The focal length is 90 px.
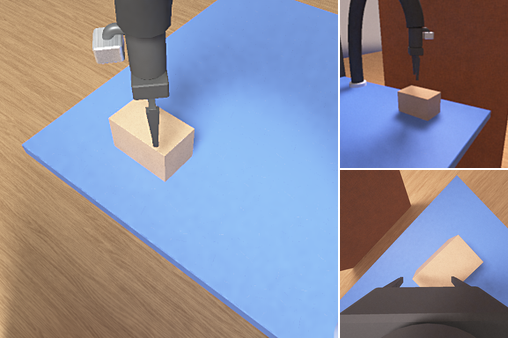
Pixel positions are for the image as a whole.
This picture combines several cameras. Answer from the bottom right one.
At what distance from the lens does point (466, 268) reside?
0.183 meters

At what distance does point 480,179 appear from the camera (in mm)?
909

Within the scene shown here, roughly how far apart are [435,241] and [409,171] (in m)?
1.092

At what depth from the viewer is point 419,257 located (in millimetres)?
266

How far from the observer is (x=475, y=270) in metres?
0.264

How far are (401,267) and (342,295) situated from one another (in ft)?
3.905

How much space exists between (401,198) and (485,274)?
798mm

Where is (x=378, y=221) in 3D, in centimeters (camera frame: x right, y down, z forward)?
(-37.2, -26.7, 73.1)

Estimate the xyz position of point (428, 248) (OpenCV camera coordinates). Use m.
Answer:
(0.015, -0.016, 0.264)

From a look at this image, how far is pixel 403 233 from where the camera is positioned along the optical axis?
0.264 meters

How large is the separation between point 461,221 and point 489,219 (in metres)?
0.088

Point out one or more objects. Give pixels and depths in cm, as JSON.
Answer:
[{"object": "box", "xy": [448, 264], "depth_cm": 18.3}]

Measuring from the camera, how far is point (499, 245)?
258 millimetres

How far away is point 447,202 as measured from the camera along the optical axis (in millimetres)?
256

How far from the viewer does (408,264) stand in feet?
0.879
